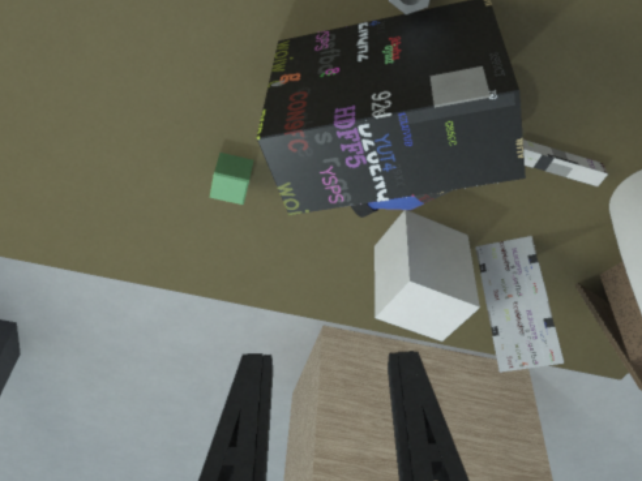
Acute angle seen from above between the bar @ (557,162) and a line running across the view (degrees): 17
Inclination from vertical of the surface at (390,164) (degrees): 90
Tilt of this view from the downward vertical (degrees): 47
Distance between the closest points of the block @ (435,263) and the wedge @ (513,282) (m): 0.015
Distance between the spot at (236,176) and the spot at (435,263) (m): 0.179
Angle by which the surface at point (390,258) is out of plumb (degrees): 0
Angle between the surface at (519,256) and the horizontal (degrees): 76
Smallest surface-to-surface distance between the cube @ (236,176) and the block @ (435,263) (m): 0.134
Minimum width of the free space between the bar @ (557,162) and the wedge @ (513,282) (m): 0.081
